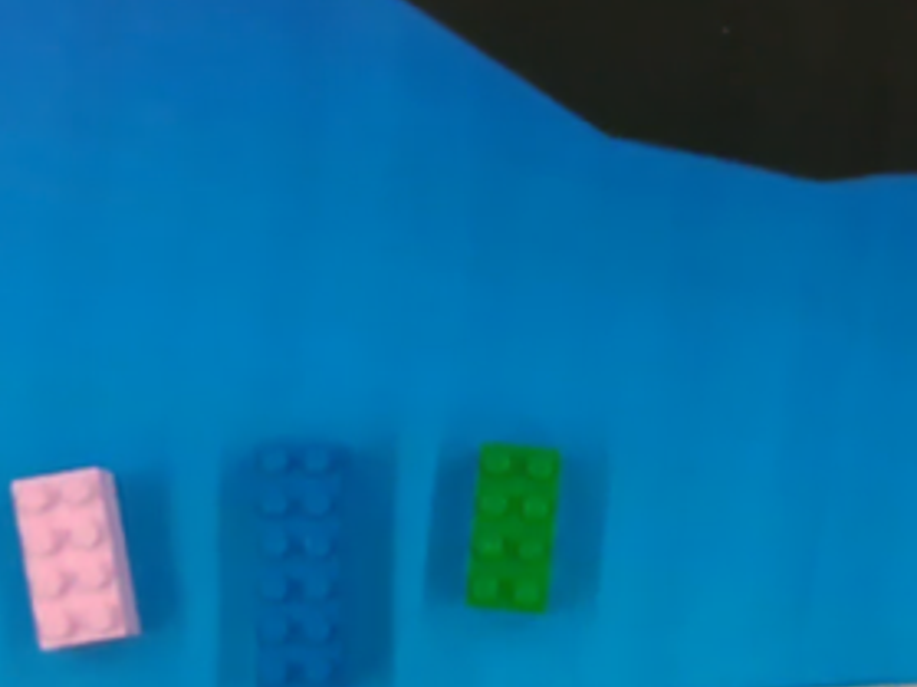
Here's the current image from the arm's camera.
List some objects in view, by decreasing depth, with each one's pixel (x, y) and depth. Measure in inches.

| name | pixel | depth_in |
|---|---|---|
| green lego brick | [517, 488] | 11.1 |
| pink lego brick | [70, 530] | 11.0 |

